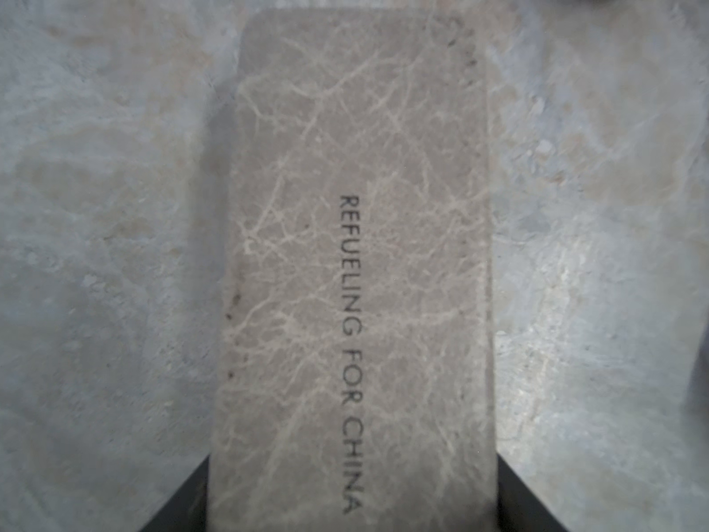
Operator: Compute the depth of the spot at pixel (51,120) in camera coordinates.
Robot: about 0.121 meters
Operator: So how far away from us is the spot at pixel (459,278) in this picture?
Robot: about 0.073 meters
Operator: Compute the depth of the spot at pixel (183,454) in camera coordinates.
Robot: about 0.109 meters
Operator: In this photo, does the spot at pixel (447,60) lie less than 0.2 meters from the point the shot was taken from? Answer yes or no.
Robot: yes
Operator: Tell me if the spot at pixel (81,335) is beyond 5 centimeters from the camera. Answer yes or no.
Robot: yes
